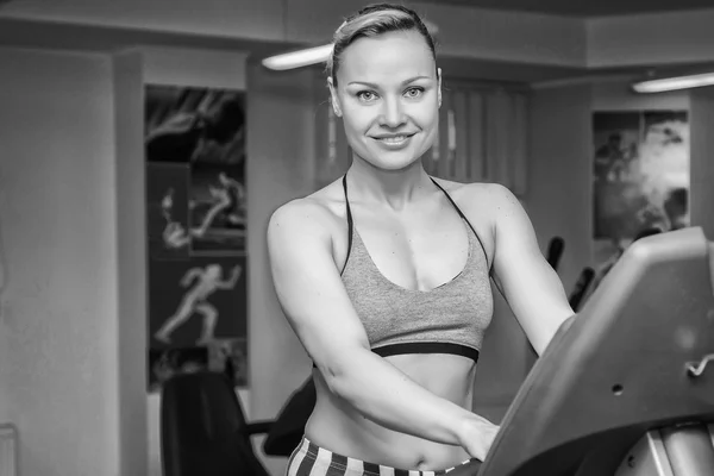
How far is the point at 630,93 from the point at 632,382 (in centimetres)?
865

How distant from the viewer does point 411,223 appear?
1.65 meters

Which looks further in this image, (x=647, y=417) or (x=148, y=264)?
(x=148, y=264)

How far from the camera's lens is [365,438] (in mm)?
1604

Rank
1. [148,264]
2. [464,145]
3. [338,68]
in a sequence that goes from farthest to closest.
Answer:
[464,145] → [148,264] → [338,68]

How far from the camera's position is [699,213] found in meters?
9.20

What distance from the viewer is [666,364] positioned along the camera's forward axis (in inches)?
35.5

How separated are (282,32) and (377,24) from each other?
5718mm

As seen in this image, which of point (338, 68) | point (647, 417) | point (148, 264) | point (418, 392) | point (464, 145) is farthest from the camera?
point (464, 145)

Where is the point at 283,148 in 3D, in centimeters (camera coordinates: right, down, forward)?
(-50, -62, 813)

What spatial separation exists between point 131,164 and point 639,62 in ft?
12.3

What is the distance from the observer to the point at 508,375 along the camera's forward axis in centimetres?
936

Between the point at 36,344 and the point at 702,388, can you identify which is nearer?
the point at 702,388

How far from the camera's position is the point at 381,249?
1.58 meters

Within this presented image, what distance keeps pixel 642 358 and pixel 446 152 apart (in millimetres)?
7916

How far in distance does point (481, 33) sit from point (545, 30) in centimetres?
60

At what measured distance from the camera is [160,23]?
6590 mm

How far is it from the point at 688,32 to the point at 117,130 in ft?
13.3

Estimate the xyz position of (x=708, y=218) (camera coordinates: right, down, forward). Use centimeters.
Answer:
(273, -15, 919)

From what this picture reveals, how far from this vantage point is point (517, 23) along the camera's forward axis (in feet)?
27.0

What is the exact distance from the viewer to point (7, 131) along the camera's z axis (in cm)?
708

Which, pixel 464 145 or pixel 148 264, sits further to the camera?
pixel 464 145

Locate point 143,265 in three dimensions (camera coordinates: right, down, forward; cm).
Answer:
(-127, 17, 701)
